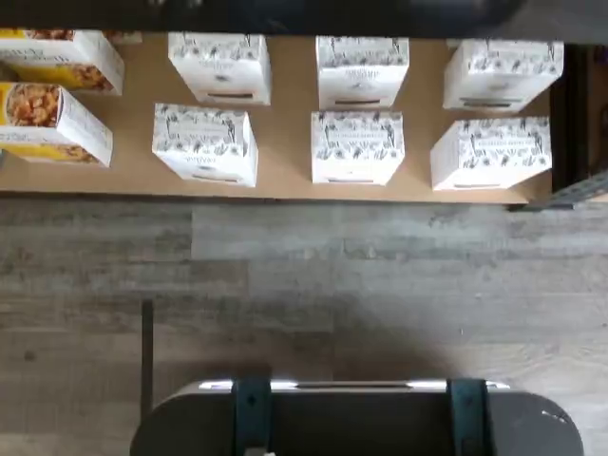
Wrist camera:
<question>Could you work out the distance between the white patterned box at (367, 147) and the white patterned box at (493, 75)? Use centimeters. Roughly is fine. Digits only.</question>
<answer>21</answer>
